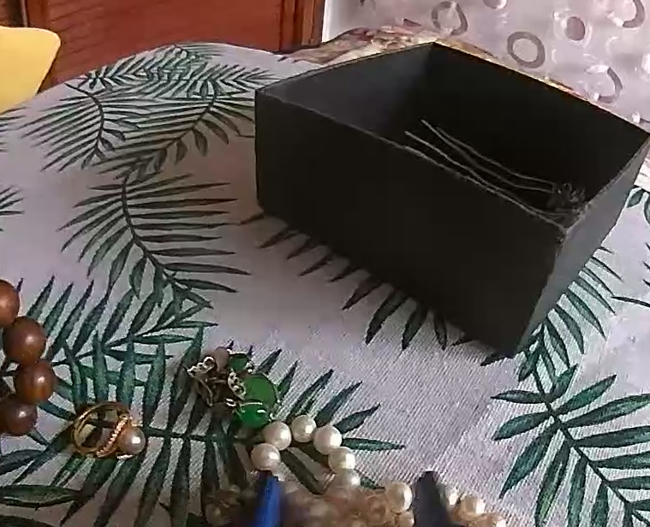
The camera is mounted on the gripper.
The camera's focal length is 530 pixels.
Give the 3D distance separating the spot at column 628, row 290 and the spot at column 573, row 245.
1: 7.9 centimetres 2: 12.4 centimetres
1
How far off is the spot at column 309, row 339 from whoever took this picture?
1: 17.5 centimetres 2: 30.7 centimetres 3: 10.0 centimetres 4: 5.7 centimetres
1
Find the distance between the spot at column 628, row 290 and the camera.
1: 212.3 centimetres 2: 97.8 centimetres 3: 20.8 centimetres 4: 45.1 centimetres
3
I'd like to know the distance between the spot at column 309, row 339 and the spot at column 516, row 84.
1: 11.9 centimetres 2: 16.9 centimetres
2
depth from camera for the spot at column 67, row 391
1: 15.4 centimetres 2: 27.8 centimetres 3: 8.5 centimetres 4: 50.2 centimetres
1
